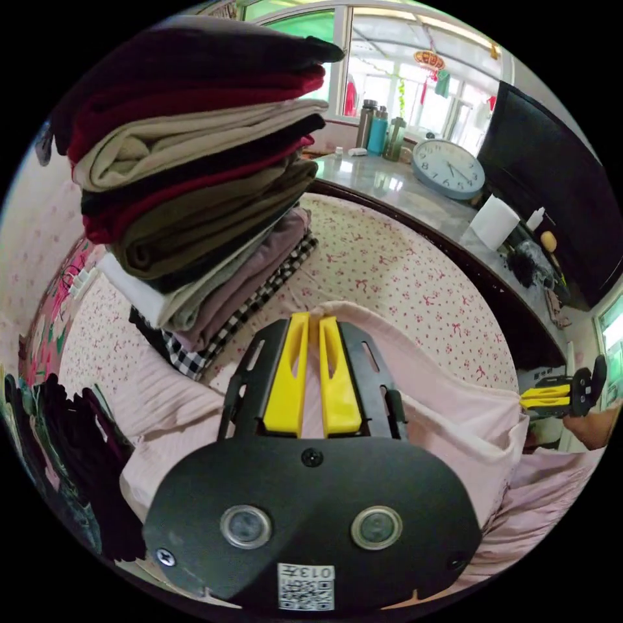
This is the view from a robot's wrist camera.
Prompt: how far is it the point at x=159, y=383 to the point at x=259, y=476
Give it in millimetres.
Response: About 274 millimetres, straight-line.

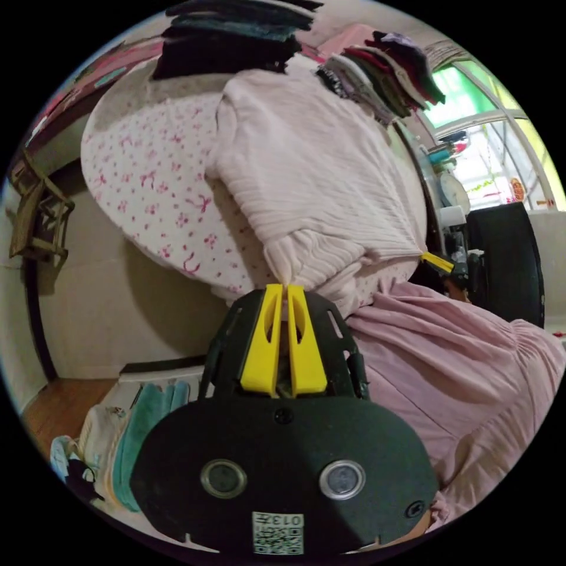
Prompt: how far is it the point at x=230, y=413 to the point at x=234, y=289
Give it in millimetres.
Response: About 197 millimetres, straight-line.

